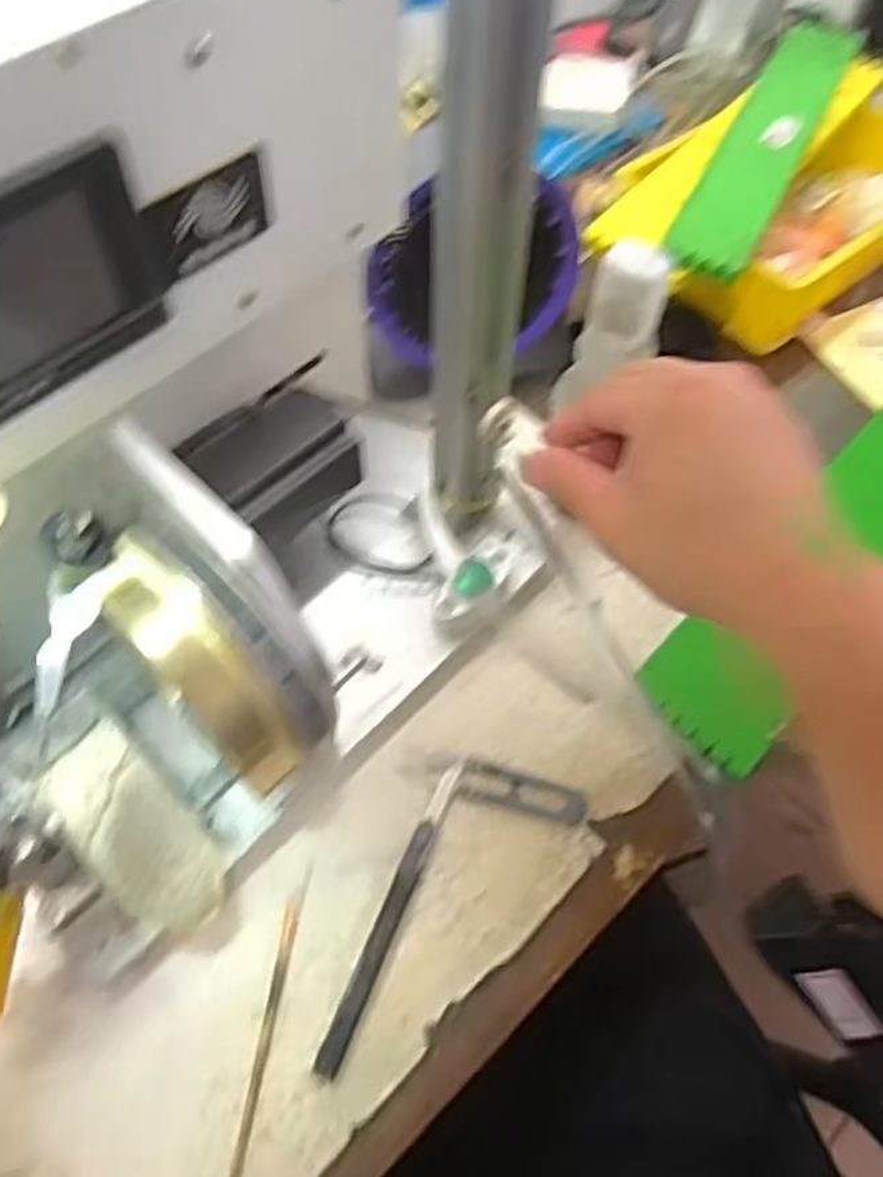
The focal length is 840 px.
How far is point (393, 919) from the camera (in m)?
0.43
